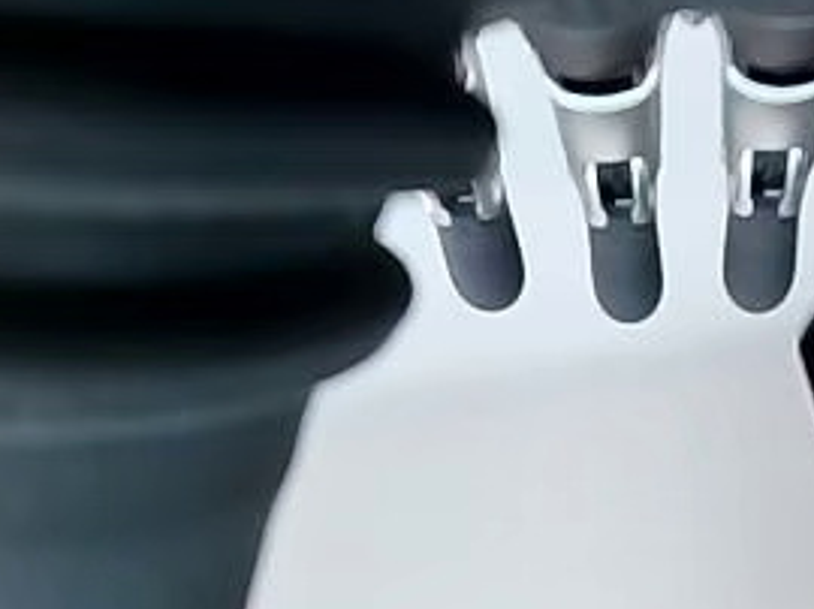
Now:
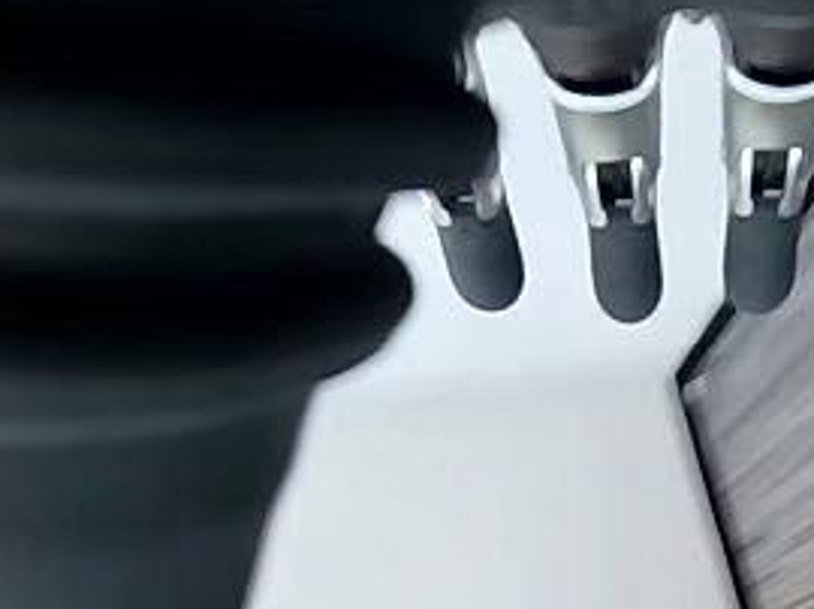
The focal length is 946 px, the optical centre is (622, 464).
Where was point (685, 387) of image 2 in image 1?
[810, 349]
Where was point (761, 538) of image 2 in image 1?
out of view
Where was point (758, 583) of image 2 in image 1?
out of view
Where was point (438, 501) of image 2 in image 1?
[586, 460]
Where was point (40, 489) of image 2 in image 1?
on the gripper
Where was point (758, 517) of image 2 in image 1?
out of view
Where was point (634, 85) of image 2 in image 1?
on the gripper
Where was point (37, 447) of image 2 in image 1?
on the gripper
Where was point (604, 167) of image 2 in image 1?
on the gripper
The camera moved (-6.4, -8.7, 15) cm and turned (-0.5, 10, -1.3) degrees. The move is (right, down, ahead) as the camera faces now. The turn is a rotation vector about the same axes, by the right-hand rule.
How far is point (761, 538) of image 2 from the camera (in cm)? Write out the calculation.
In image 1: out of view, so can't triangulate
Estimated depth ≈ 158.2 cm
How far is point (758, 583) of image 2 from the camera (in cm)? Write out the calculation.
In image 1: out of view, so can't triangulate
Estimated depth ≈ 161.5 cm
